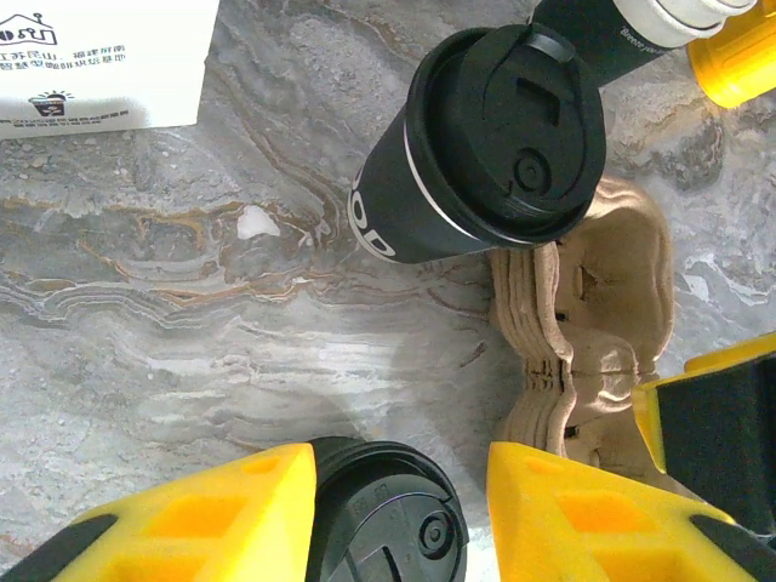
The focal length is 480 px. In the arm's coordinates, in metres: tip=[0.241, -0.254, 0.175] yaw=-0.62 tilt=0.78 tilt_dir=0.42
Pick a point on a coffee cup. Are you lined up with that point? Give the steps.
Coffee cup: at (491, 146)
Going straight down, the gripper lands at: (254, 423)
Gap right in the picture ≈ 0.052 m
Gap up in the picture ≈ 0.097 m
Picture right, in the arm's axes = (cos(yaw), sin(yaw)) = (cos(-0.62), sin(-0.62)) = (0.814, -0.581)
Picture up, in the arm's axes = (-sin(yaw), cos(yaw)) = (0.581, 0.814)
Move = gap right × picture right + gap up × picture up = 0.052 × (0.814, -0.581) + 0.097 × (0.581, 0.814) = (0.099, 0.049) m
Goal = tip + move = (0.241, -0.254) + (0.099, 0.049) = (0.340, -0.205) m
Length of the move = √(0.099² + 0.049²) = 0.110 m
Lined up (within 0.02 m)? 0.110 ≥ 0.02, so no
